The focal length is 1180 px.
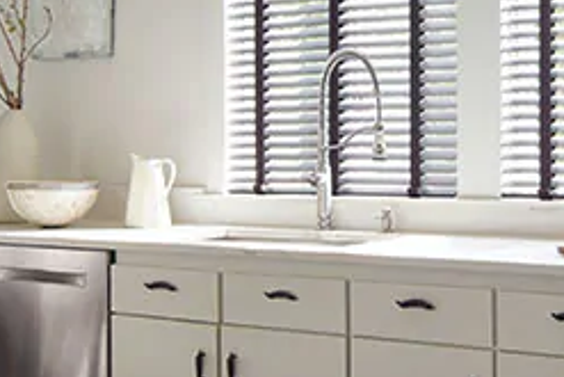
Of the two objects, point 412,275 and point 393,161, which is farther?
point 393,161

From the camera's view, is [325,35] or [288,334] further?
[325,35]

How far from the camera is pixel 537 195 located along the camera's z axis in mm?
3817

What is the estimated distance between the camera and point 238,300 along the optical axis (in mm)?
3604

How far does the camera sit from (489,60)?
3842 mm

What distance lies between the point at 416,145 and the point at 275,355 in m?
0.92

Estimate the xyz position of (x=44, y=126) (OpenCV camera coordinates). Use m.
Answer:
(-0.98, -0.25, 4.79)

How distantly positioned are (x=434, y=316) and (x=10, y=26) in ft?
7.69

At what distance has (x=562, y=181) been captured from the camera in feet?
12.4

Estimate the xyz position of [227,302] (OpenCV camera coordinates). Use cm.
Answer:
(-17, 35, 362)

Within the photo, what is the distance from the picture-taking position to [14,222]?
4432 millimetres

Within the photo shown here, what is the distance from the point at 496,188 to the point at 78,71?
1.78 m

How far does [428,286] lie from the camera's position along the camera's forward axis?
10.8 ft

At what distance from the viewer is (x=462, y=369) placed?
3260mm

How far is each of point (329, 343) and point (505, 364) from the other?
52cm

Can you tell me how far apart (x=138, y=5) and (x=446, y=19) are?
1255 millimetres

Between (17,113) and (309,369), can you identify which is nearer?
(309,369)

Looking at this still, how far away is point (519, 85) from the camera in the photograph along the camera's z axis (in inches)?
150

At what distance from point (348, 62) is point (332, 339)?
1113 millimetres

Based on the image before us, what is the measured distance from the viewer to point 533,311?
3164mm

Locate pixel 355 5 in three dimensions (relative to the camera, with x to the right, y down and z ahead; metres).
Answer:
(0.25, -0.63, 4.08)
